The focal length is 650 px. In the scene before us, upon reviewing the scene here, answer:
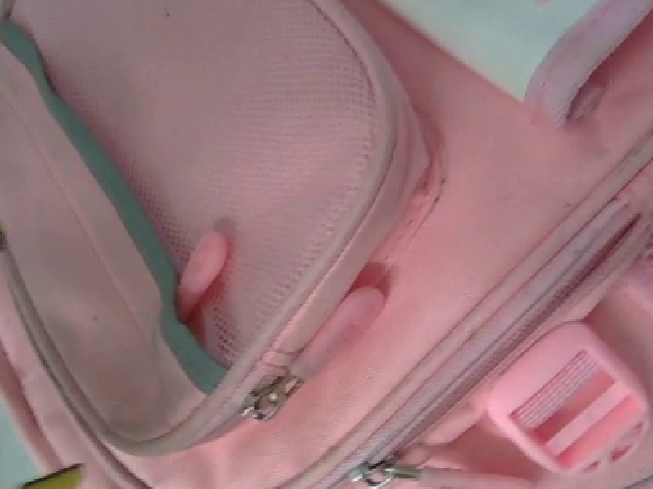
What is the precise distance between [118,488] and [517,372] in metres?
0.154

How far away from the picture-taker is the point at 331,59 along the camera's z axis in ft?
0.572

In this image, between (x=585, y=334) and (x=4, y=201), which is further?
(x=4, y=201)

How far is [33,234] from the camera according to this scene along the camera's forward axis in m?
0.256

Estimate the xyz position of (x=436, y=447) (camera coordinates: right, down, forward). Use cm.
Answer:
(3.0, 5.6, 17.3)

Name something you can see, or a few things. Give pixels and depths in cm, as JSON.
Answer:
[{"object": "buckle", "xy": [568, 406], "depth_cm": 15.5}]

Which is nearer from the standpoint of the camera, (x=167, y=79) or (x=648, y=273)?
(x=648, y=273)

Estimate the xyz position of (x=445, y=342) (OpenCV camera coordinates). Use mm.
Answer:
(30, 25, 160)

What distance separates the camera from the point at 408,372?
16.5 centimetres

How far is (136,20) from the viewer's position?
0.237 metres

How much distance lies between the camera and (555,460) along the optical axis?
0.155 meters

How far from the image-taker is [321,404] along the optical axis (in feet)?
0.577

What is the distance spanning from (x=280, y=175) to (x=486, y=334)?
7.0 cm

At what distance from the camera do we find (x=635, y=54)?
146 mm

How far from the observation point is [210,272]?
0.188m

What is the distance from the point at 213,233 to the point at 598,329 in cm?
11.0
